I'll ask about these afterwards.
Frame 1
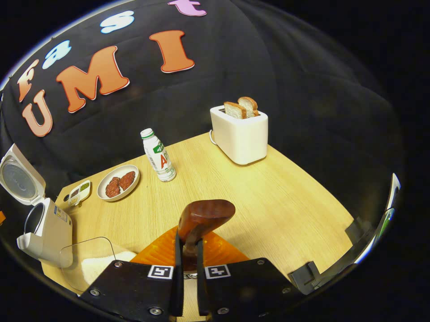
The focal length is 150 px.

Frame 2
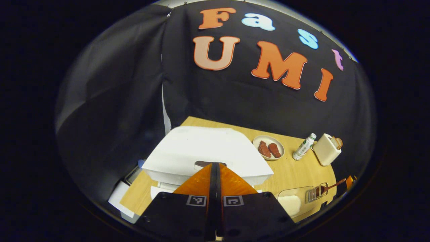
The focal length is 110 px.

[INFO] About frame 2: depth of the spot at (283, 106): 58.3 centimeters
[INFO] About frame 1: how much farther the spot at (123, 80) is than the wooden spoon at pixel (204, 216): 37.2 centimeters
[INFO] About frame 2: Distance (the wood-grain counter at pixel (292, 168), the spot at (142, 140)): 111.1 centimeters
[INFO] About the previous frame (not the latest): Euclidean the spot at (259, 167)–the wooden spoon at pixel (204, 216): 37.6 centimeters
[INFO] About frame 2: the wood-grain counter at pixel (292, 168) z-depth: 42.6 centimeters
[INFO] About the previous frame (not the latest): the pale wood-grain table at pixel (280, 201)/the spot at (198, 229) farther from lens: the pale wood-grain table at pixel (280, 201)
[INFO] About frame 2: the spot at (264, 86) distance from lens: 56.7 centimeters
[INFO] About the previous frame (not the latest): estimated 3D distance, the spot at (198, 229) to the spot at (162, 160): 35.1 centimeters
